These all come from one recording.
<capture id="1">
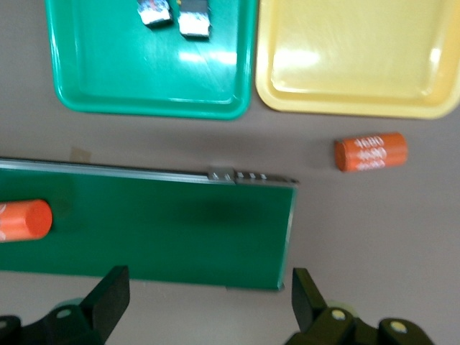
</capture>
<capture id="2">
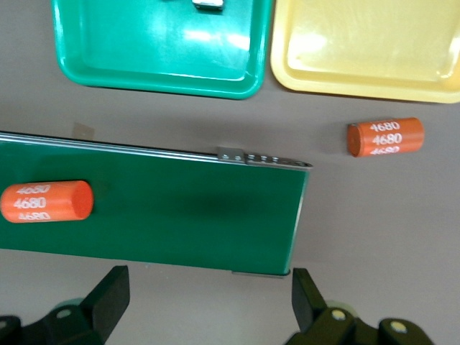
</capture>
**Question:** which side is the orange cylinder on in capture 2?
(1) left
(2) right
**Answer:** (1) left

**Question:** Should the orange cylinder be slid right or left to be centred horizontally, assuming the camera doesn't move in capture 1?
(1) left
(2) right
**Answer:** (2) right

